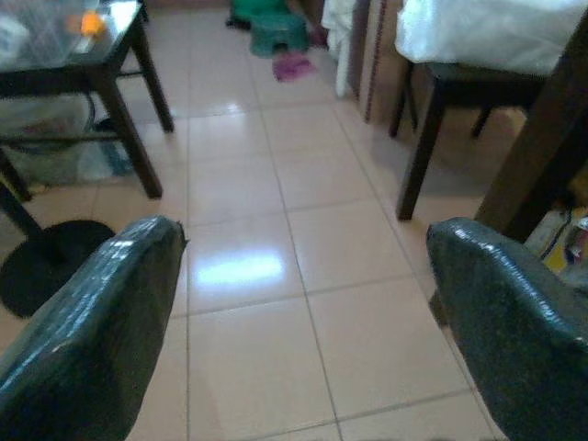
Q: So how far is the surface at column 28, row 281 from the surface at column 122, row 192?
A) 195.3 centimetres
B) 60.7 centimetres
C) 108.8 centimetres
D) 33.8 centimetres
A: D
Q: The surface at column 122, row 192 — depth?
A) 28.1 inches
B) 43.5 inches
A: B
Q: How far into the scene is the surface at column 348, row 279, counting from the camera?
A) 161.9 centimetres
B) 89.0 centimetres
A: B
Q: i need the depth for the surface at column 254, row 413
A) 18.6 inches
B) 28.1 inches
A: B
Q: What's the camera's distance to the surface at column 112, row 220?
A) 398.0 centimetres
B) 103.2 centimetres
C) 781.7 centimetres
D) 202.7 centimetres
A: B
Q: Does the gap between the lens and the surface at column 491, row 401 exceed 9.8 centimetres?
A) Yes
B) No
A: B
